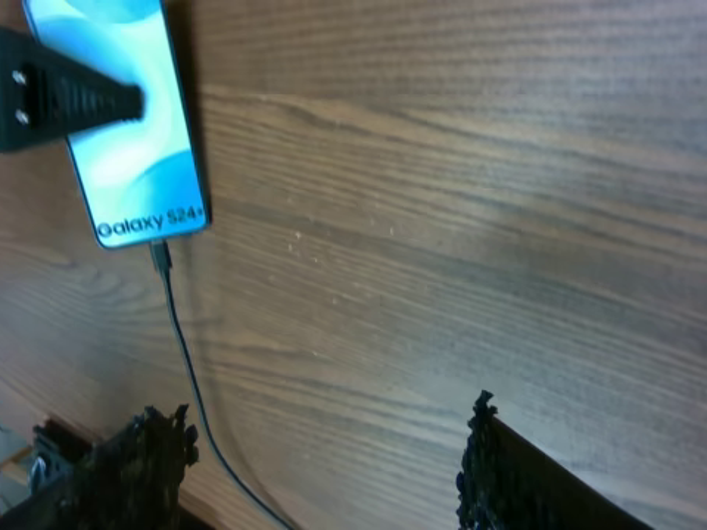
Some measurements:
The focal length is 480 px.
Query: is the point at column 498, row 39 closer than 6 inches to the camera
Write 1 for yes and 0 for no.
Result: 0
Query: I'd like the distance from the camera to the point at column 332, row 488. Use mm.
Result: Approx. 339 millimeters.
